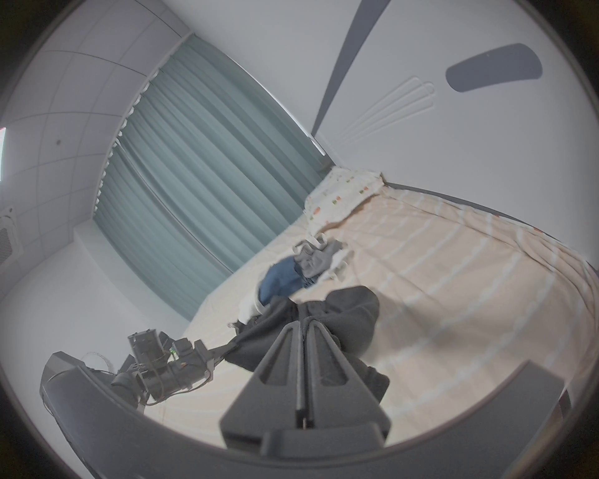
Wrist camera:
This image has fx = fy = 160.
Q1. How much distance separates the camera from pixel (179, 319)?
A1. ~7.5 feet.

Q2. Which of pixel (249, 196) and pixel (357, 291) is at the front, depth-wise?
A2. Pixel (357, 291).

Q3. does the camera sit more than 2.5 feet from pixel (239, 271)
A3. Yes.

